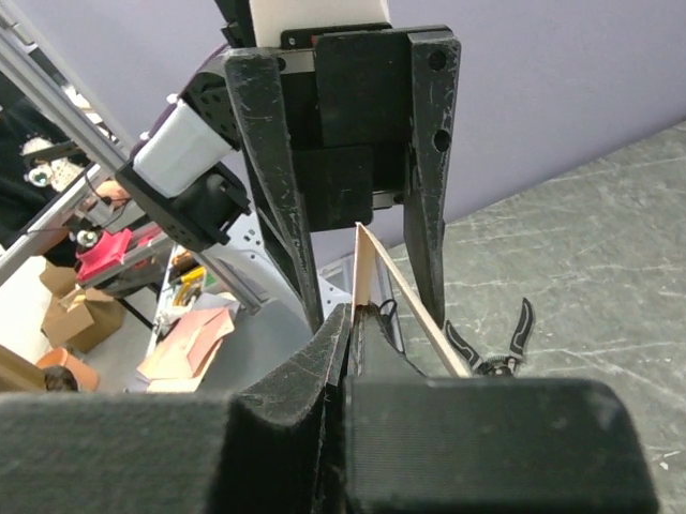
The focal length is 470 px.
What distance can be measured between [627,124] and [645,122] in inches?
1.40

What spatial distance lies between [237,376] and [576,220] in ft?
2.123

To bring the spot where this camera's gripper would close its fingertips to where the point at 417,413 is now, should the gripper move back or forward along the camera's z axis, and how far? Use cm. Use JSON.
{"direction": "back", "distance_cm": 11.7}

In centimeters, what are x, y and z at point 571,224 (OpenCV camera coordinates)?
(37.9, -5.4, 74.4)

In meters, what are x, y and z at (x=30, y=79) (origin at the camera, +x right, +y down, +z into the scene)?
(-0.429, -0.244, 0.664)

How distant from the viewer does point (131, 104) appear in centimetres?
76.8

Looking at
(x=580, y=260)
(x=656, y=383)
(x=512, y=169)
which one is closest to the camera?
(x=656, y=383)

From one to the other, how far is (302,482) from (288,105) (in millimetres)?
177

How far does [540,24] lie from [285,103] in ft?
2.137

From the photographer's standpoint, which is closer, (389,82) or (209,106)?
(389,82)

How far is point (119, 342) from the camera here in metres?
2.815

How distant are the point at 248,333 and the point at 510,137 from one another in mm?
612

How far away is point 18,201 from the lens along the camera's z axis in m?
1.228

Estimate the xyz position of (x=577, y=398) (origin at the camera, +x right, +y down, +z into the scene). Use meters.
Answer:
(0.017, 0.010, 0.032)

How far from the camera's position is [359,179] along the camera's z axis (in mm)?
234

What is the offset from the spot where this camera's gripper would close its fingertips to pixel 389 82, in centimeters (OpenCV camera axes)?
(1.6, -9.5, 5.5)

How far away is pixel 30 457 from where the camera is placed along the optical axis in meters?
0.032

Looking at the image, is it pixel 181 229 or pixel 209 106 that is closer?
pixel 209 106

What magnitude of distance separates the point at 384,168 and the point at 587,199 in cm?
66.1

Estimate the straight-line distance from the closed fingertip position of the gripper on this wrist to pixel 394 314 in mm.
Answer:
658

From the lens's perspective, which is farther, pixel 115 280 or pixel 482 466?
pixel 115 280

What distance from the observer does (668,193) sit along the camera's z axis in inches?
27.26

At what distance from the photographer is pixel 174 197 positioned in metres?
0.521

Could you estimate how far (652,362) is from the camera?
1.781 feet

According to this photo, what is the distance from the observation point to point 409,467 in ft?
0.098

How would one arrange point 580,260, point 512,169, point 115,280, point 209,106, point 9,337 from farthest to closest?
1. point 9,337
2. point 115,280
3. point 512,169
4. point 580,260
5. point 209,106

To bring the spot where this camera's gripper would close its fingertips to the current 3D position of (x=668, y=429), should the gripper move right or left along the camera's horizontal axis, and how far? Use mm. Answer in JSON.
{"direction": "right", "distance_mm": 357}
